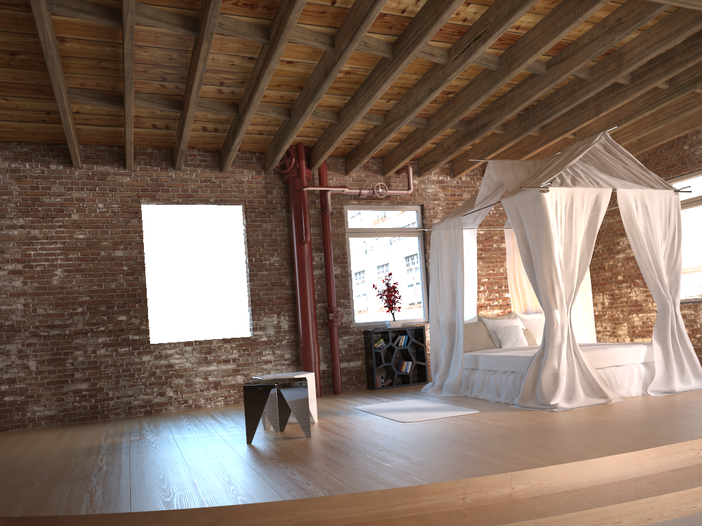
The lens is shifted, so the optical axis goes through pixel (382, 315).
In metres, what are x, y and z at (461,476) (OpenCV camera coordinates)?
(0.47, 0.93, 3.48)

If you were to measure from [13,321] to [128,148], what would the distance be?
7.92 feet

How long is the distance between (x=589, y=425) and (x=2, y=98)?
20.8 feet

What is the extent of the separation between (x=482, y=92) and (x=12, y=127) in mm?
5188

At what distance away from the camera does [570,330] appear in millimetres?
5755

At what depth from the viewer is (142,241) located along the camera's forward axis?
25.0 ft

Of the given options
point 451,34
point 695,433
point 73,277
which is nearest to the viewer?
point 695,433

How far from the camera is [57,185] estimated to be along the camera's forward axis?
7.28 metres

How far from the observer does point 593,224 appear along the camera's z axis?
5.93 m

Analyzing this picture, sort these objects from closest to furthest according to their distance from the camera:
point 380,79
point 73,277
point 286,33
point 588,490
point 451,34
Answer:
1. point 588,490
2. point 286,33
3. point 451,34
4. point 380,79
5. point 73,277

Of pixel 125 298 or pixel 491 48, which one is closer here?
pixel 491 48

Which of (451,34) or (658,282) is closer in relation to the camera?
(451,34)

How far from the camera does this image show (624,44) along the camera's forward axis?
20.1 ft

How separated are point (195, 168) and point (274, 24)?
3.30 metres

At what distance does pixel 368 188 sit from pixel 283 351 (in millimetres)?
2686

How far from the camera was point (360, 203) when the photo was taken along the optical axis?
8783mm

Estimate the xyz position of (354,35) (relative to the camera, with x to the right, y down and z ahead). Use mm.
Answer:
(-233, -2309, 4982)

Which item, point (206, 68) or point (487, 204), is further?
point (487, 204)

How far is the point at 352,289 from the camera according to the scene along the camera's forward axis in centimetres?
876

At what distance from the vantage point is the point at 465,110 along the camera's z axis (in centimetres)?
676

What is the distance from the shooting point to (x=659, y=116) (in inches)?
311

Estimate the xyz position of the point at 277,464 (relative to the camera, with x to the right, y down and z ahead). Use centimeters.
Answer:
(-71, 103, 417)

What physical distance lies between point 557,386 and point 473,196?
3233 millimetres
